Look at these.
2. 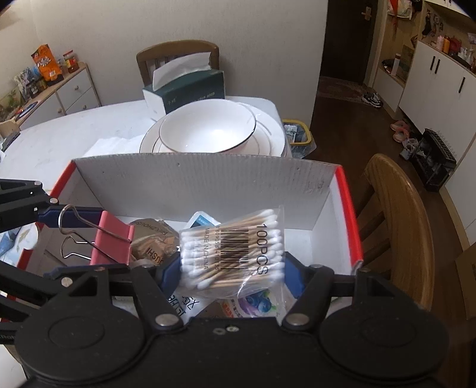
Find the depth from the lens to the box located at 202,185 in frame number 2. around 21.2 centimeters
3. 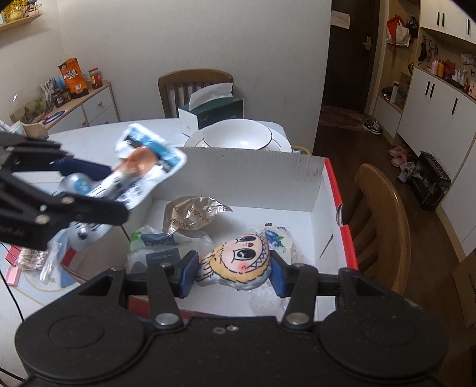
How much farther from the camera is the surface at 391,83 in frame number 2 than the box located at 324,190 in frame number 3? 139.8 centimeters
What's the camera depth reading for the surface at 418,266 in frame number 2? around 19.0 centimeters
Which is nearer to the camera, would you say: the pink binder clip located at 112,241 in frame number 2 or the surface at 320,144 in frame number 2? the pink binder clip located at 112,241 in frame number 2
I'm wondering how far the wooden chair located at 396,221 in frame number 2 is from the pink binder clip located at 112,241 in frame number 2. around 35.7 centimeters
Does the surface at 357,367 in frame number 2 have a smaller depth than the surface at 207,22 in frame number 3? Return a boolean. true
